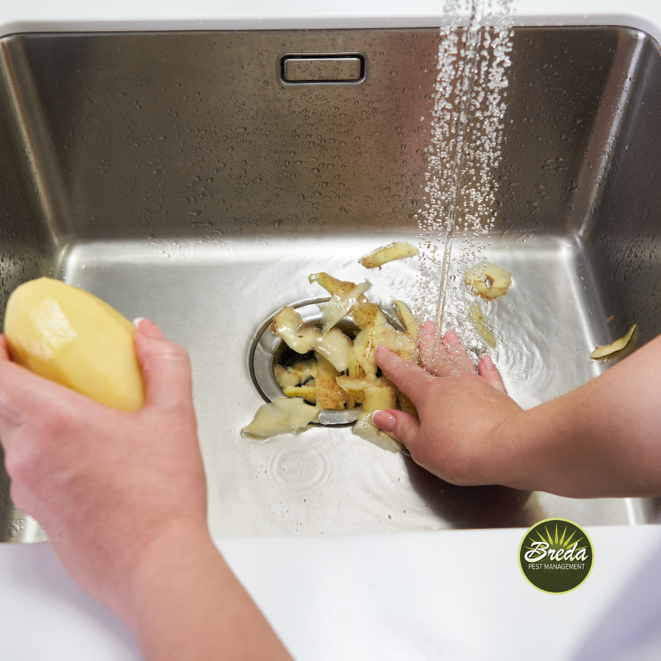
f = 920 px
| the sink drain strainer at (281, 354)_width | 11 cm |
| depth of the potato peel at (281, 418) | 61 cm |
